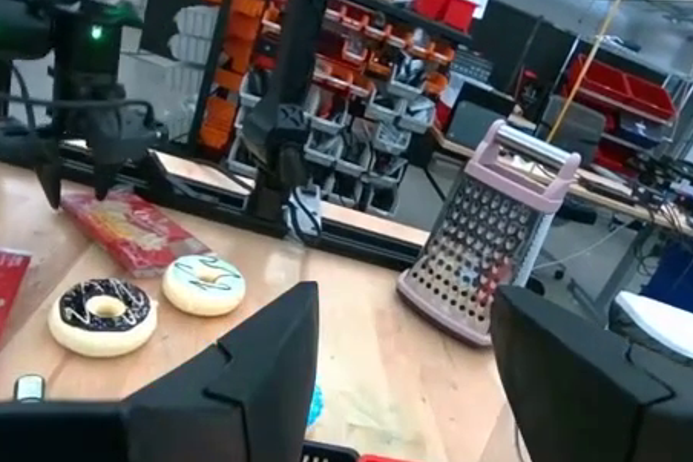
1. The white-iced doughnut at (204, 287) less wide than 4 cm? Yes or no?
No
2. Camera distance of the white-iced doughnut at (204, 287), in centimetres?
49.3
